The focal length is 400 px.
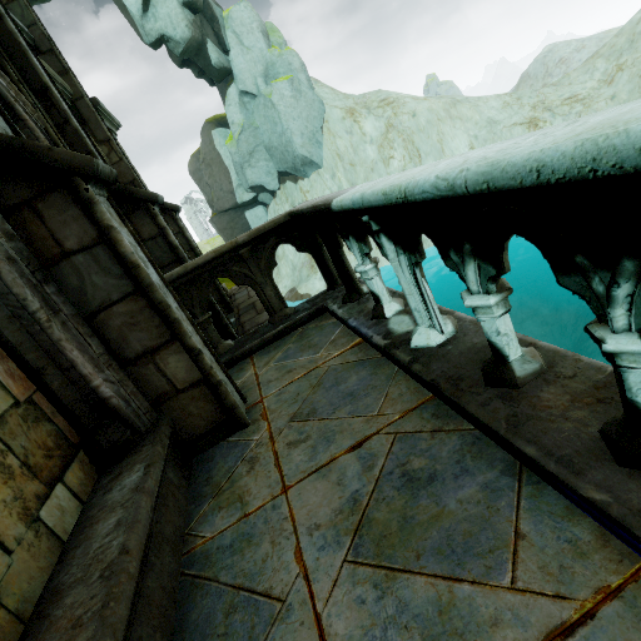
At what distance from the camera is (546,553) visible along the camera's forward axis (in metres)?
1.51

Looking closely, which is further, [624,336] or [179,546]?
[179,546]

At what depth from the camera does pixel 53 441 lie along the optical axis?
108 inches

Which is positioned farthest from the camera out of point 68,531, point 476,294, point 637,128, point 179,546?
point 179,546

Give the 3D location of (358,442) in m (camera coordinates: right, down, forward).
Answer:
(0.27, 0.83, 2.70)

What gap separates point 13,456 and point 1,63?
5.28 m

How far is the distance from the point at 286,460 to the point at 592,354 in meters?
20.0

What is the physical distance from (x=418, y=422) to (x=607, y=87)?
2967cm

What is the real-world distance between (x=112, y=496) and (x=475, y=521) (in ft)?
7.09

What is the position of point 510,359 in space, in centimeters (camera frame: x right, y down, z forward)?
(111, 23, 226)

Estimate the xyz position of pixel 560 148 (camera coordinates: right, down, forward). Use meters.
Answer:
(0.67, -0.48, 1.08)

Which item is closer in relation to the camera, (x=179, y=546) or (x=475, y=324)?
(x=179, y=546)

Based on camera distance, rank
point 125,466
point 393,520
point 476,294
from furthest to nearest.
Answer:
point 125,466 → point 476,294 → point 393,520

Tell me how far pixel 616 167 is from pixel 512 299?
24.7 m

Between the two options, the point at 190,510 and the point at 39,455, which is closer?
the point at 39,455

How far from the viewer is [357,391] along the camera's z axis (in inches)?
130

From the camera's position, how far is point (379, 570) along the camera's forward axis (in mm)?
1804

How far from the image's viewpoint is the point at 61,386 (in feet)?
9.74

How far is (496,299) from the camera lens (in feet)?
6.81

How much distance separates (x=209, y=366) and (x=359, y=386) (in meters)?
1.30

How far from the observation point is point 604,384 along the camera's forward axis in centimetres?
193

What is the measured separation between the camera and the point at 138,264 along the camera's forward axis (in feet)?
10.5

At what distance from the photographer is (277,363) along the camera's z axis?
4.75 m
